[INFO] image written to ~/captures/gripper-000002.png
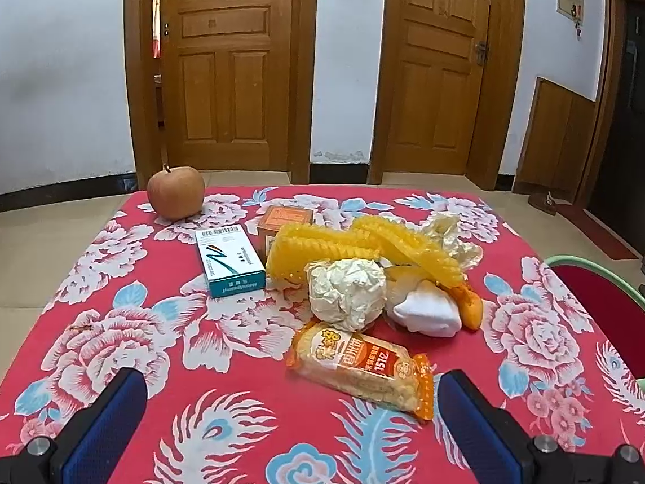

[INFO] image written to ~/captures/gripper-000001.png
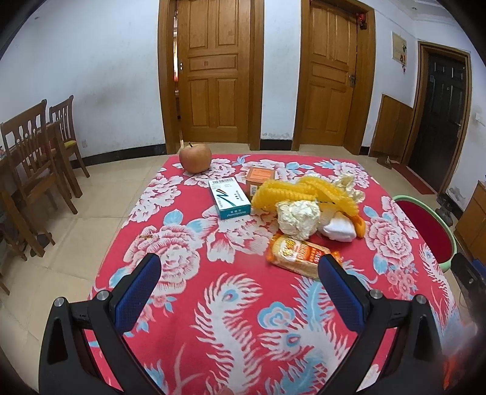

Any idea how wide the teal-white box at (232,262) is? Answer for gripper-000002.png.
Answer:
~1.9 in
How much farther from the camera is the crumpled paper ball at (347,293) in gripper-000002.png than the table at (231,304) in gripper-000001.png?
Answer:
1.8 in
